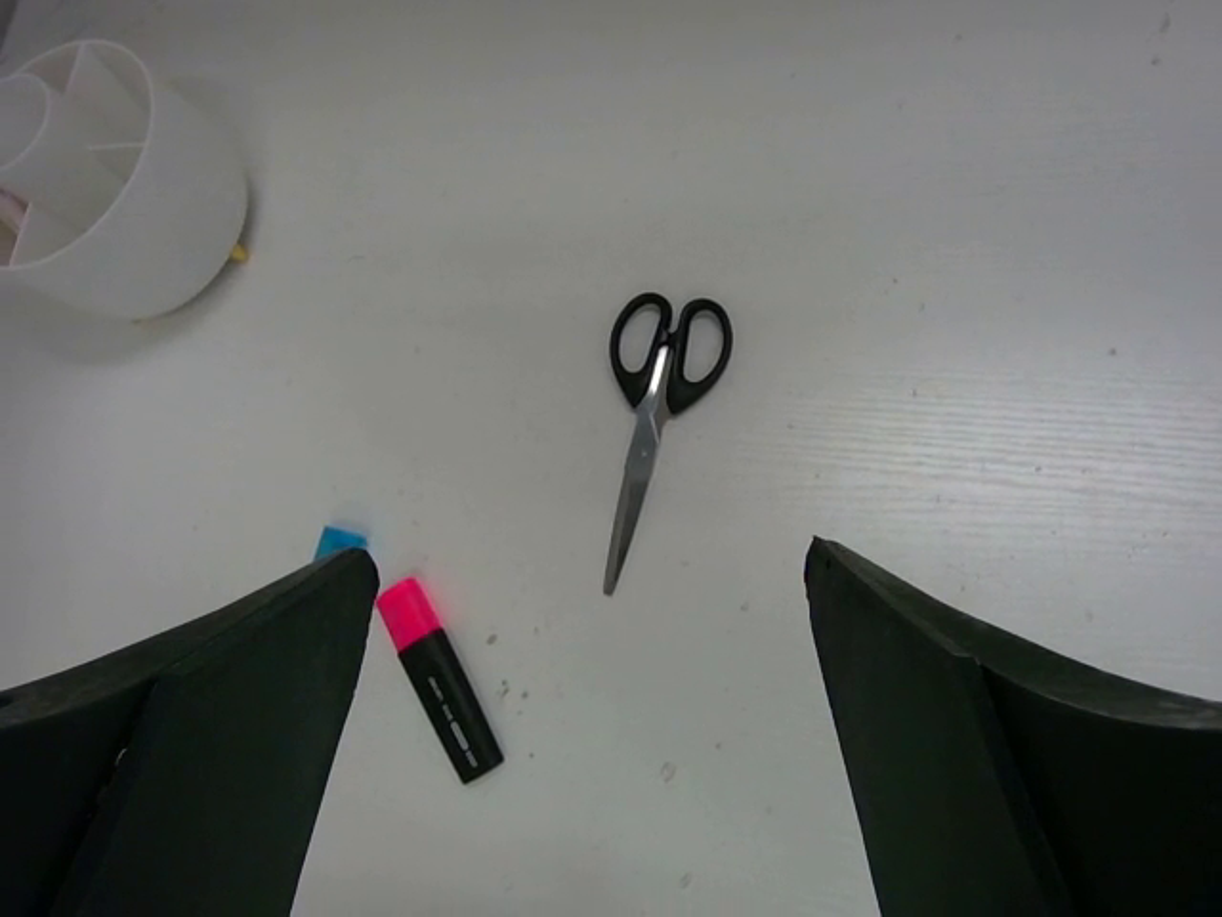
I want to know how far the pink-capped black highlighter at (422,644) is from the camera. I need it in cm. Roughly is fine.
Approx. 38 centimetres.

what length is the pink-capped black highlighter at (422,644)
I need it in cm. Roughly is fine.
Approx. 10 centimetres.

